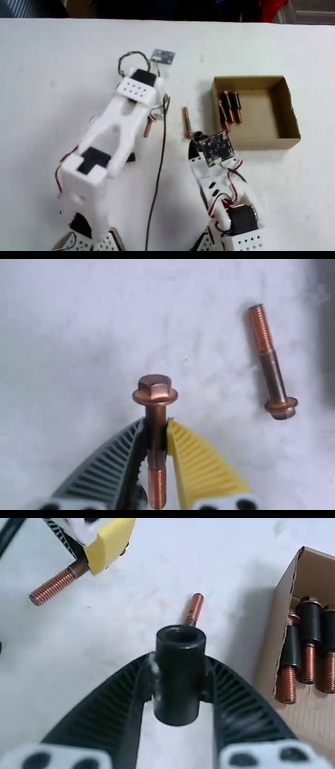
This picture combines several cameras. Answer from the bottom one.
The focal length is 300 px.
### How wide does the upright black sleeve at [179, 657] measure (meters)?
0.020 meters

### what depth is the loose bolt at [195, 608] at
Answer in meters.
0.241 meters

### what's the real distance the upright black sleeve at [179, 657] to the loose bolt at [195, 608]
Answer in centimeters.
13.3 centimeters

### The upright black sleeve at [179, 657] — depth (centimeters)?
11.0 centimeters

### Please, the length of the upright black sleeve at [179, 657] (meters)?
0.040 meters

